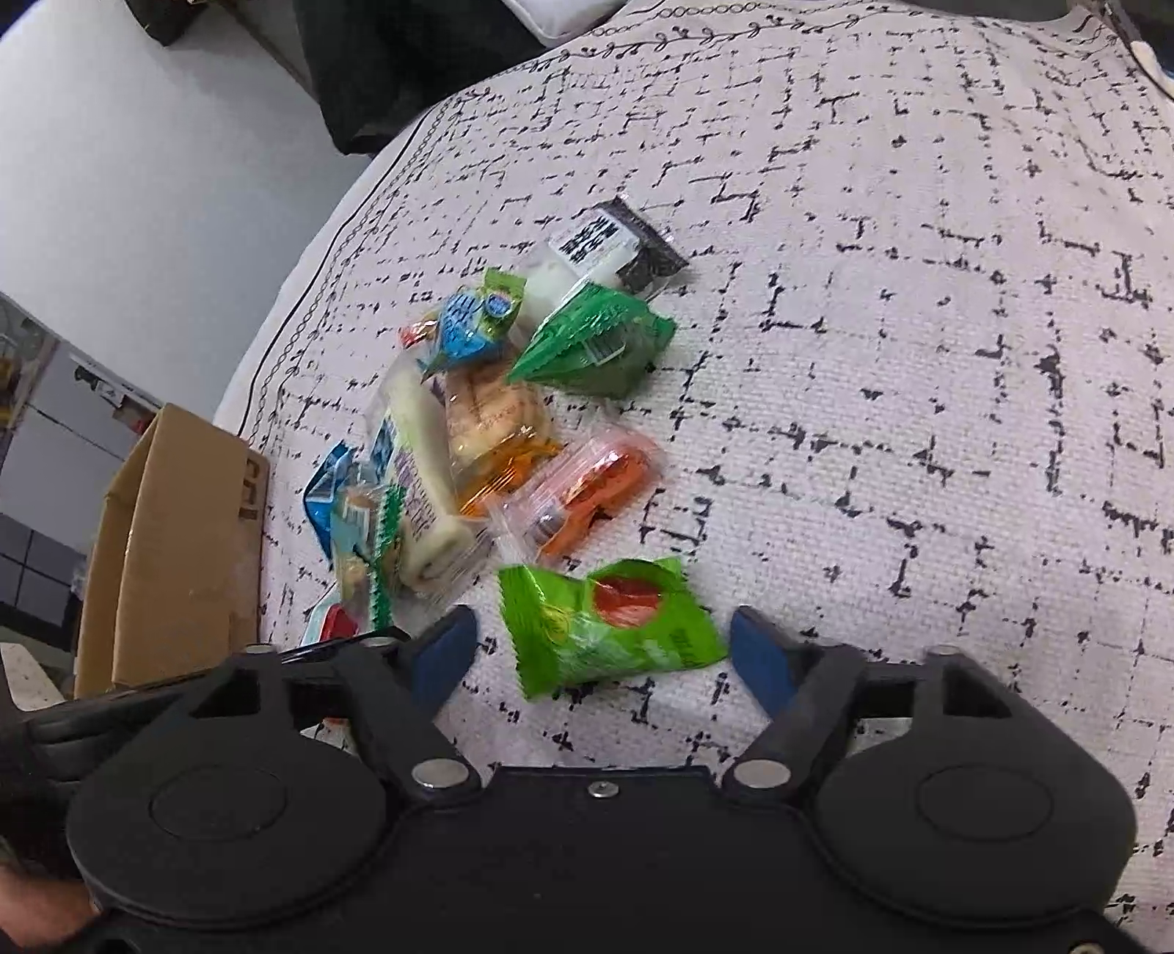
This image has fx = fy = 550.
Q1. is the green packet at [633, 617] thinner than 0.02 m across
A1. nope

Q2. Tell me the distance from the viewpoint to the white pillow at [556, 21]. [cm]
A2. The white pillow at [556, 21] sits about 36.3 cm away.

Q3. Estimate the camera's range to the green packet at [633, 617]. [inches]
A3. About 5.8 in from the camera.

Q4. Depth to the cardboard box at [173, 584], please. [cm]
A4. Its depth is about 23.6 cm.

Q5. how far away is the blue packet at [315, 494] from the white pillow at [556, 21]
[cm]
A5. My estimate is 45.0 cm.

